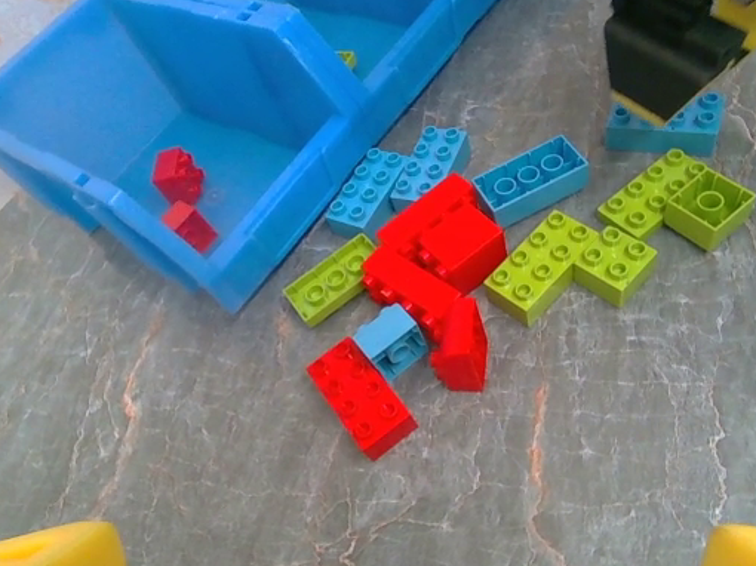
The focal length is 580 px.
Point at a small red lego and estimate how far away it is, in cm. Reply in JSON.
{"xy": [369, 408], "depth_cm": 30.8}
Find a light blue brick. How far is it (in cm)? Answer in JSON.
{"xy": [524, 185], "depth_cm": 35.5}
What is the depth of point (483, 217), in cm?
33.6
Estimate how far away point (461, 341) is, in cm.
28.4
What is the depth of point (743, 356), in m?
0.291
